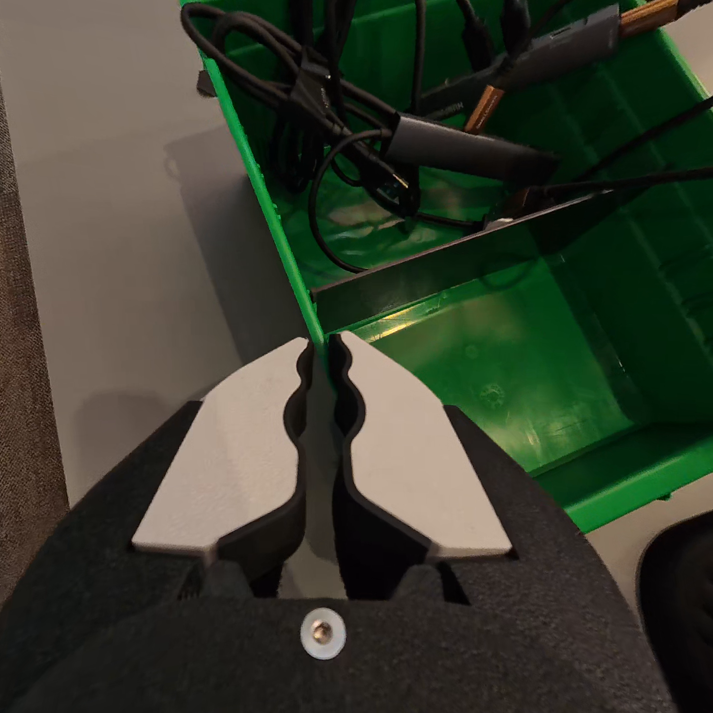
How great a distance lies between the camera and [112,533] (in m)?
0.061

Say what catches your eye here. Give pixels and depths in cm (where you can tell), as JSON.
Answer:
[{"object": "black divider", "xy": [454, 250], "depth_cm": 19.7}, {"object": "green plastic bin", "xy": [641, 466], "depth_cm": 20.4}, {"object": "tangled black usb-c cables", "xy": [330, 73]}]

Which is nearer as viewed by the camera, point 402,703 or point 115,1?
point 402,703

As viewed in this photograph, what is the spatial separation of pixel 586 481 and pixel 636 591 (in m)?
0.094

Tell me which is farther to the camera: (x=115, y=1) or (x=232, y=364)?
(x=115, y=1)

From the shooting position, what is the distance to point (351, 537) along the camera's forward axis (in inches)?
2.89

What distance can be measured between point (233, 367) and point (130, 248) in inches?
4.21

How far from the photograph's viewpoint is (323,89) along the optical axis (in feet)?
0.600

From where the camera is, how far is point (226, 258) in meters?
0.250

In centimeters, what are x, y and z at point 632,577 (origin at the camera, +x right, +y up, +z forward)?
(16.3, -13.4, 24.1)

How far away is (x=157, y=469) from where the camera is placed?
73 mm

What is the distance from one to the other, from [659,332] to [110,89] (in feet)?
1.293

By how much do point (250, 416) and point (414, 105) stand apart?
0.205 meters

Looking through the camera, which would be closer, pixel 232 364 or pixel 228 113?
pixel 228 113

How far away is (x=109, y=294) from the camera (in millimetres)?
233

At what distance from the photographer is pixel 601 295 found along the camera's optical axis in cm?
25.7

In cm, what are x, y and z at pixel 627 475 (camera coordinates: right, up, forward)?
(13.1, -6.0, 19.8)

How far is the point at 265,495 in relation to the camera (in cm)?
7.0
